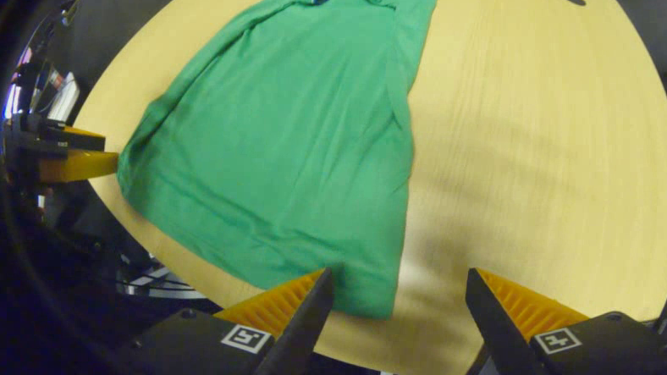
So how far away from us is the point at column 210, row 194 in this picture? Estimated at 23.6 cm.
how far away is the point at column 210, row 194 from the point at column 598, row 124 I get 38.1 cm.
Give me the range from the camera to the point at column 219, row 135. It's roughly 25.1 cm from the lens.
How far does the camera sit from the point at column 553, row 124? 17.5 cm or so.
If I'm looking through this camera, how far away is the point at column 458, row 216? Roughly 18.1 cm from the viewpoint.
